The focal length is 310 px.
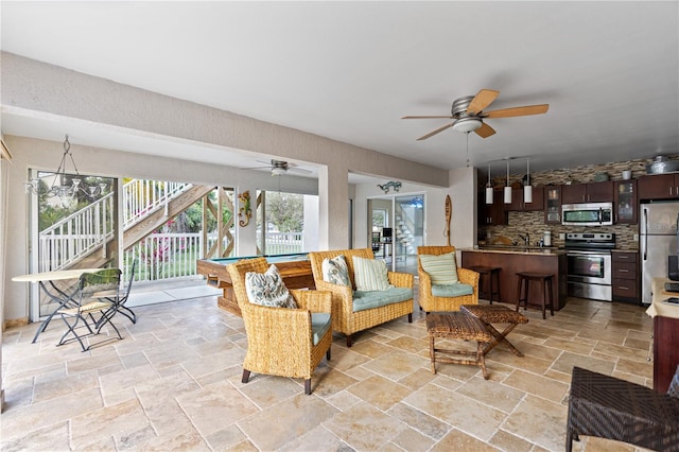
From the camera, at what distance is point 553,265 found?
4.72 m

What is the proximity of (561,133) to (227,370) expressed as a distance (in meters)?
4.84

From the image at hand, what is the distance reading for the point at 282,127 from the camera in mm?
3859

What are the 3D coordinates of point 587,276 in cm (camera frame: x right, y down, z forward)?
(442, 90, 555)

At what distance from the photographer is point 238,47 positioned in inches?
86.0

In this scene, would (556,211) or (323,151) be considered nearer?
(323,151)

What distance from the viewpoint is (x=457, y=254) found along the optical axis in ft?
21.4

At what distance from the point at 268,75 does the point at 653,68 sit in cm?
305

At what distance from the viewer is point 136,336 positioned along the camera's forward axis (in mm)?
3607

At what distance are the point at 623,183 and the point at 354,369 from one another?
6017 millimetres

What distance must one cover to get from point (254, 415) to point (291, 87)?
2.63m

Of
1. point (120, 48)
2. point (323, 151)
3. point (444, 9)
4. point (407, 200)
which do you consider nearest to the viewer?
point (444, 9)

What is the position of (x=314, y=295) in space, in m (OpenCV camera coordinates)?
(-0.24, 0.68, 3.03)

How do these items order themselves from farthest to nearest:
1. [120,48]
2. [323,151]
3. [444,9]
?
[323,151]
[120,48]
[444,9]

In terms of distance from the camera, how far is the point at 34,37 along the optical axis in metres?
2.06

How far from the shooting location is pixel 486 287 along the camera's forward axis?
5.37 metres

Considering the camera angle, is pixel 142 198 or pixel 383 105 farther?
pixel 142 198

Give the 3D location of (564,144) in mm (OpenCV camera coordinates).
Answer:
(3369, -1213, 4645)

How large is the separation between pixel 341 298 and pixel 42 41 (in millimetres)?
3137

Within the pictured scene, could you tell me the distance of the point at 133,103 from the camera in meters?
2.78

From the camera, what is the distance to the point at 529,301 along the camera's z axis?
490 centimetres

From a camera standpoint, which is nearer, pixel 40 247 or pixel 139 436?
pixel 139 436

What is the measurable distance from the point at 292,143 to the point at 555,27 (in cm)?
282
